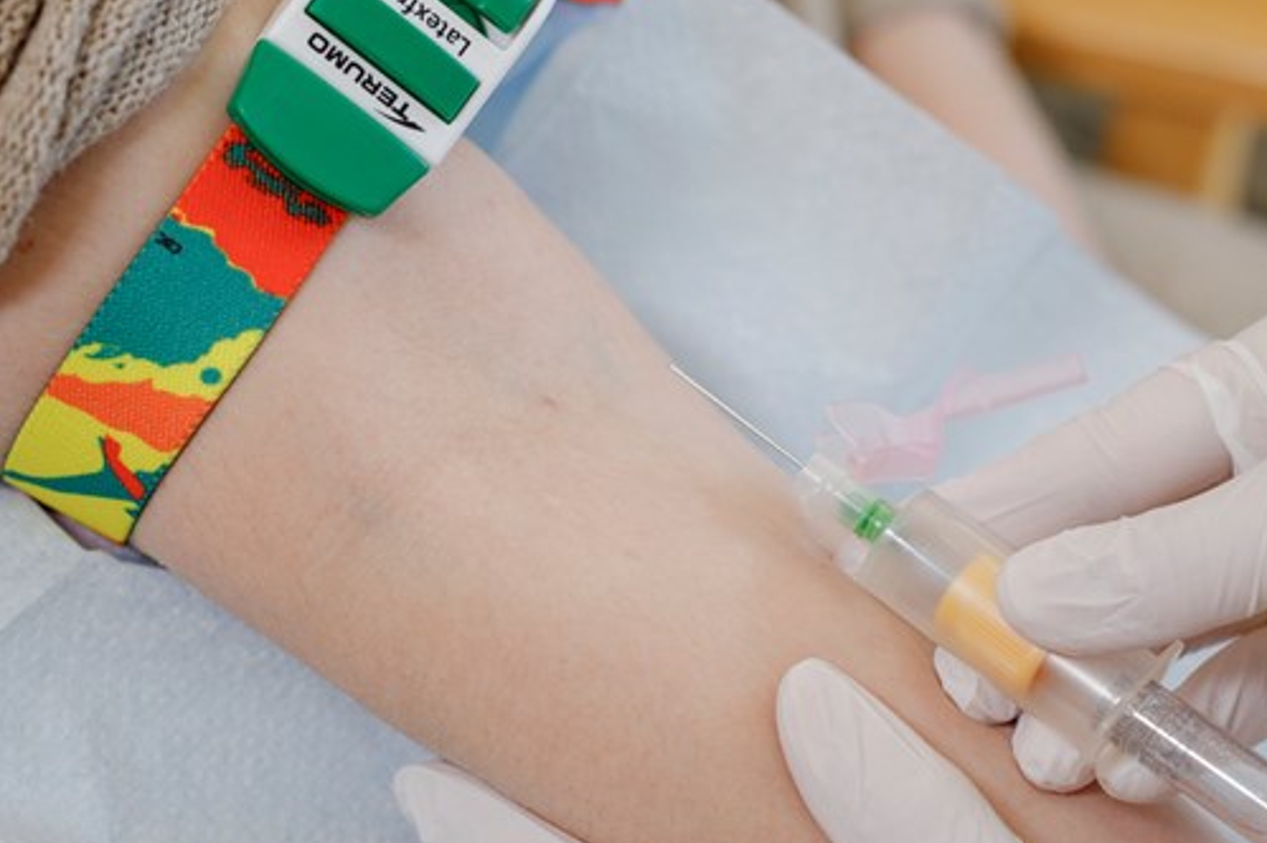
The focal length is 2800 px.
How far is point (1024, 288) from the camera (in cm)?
59.8
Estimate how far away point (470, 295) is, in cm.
51.6
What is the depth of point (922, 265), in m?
0.59
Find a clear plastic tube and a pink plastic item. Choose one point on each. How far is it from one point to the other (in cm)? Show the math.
Clear plastic tube: pixel (1072, 691), depth ≈ 49.9 cm
Pink plastic item: pixel (925, 427), depth ≈ 55.5 cm
Offset across the image ≈ 5.1 cm
Depth offset = 55.5 - 49.9 = 5.6 cm
Distance = √(offset across the image² + depth offset²) = √(5.1² + 5.6²) = 7.6 cm
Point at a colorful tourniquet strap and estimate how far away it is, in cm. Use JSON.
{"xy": [300, 168], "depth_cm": 48.4}
